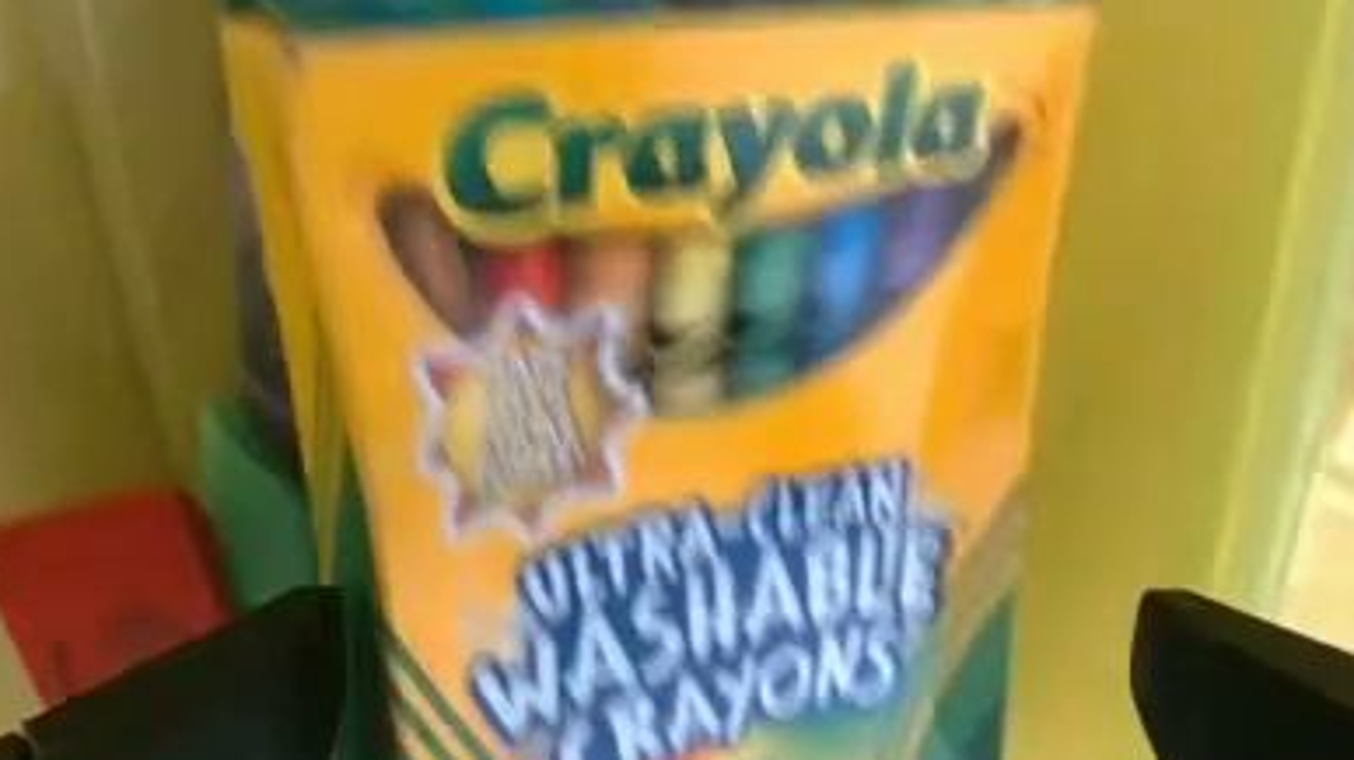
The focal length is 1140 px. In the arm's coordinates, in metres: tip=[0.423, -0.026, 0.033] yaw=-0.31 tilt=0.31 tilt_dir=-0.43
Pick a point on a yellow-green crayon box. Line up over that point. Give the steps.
Yellow-green crayon box: at (666, 222)
Where the gripper would land: (758, 630)
Offset right in the image ≈ -0.011 m
Offset up in the image ≈ 0.040 m
Image right, in the arm's axes = (cos(yaw), sin(yaw)) = (cos(-0.31), sin(-0.31)) = (0.952, -0.305)
Image up, in the arm's axes = (-sin(yaw), cos(yaw)) = (0.305, 0.952)
Move = offset right × image right + offset up × image up = -0.011 × (0.952, -0.305) + 0.040 × (0.305, 0.952) = (0.002, 0.041) m
New position = tip + move = (0.423, -0.026) + (0.002, 0.041) = (0.425, 0.015) m
Length of the move = √(0.002² + 0.041²) = 0.041 m
Lined up already (within 0.02 m)? 0.041 ≥ 0.02, so no
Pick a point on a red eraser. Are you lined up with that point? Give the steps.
Red eraser: at (106, 586)
Where the gripper would land: (758, 630)
Offset right in the image ≈ -0.060 m
Offset up in the image ≈ 0.003 m
Image right, in the arm's axes = (cos(yaw), sin(yaw)) = (cos(-0.31), sin(-0.31)) = (0.952, -0.305)
Image up, in the arm's axes = (-sin(yaw), cos(yaw)) = (0.305, 0.952)
Move = offset right × image right + offset up × image up = -0.060 × (0.952, -0.305) + 0.003 × (0.305, 0.952) = (-0.056, 0.021) m
New position = tip + move = (0.423, -0.026) + (-0.056, 0.021) = (0.367, -0.005) m
Length of the move = √((-0.056)² + 0.021²) = 0.060 m
Lined up (within 0.02 m)? 0.060 ≥ 0.02, so no
